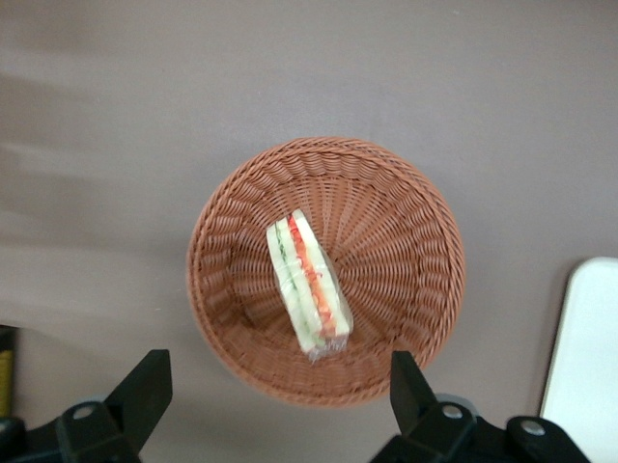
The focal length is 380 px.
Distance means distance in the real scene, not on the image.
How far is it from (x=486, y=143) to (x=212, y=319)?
36.8 centimetres

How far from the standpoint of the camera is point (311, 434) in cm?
47.7

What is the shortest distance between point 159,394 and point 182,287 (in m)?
0.331

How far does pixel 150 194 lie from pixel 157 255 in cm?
7.3

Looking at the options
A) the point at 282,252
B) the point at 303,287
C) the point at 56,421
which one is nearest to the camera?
the point at 56,421

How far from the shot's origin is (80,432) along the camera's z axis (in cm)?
9.6

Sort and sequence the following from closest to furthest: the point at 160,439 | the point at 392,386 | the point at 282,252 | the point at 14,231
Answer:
the point at 392,386, the point at 282,252, the point at 14,231, the point at 160,439

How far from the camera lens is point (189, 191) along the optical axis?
0.438m

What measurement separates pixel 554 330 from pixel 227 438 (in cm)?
43.2

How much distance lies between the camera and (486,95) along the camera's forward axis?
420 millimetres

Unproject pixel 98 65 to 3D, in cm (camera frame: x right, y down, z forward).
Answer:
(-24.0, -19.4, 42.0)

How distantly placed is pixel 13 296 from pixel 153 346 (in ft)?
0.593

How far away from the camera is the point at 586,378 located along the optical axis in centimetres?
46.0

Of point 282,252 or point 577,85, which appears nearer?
point 282,252

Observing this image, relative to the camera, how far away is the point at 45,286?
455 mm

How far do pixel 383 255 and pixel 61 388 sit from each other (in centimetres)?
43.7

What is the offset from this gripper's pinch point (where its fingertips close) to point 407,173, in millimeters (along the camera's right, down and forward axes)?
(109, -116, 214)

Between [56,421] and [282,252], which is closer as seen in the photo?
[56,421]

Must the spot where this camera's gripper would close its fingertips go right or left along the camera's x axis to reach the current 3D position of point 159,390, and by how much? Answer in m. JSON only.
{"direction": "left", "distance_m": 0.044}

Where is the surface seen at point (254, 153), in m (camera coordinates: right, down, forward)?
(-0.066, -0.095, 0.431)

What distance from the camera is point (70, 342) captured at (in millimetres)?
464

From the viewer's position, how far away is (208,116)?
1.398 ft

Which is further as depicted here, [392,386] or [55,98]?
[55,98]

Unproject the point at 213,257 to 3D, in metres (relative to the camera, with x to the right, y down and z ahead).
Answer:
(-0.108, 0.023, 0.414)

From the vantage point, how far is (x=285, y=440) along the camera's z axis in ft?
1.570

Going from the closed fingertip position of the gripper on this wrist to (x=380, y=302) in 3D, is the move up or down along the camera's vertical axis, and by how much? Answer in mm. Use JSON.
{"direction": "down", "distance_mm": 24}

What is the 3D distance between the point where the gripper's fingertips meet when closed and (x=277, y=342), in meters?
0.295
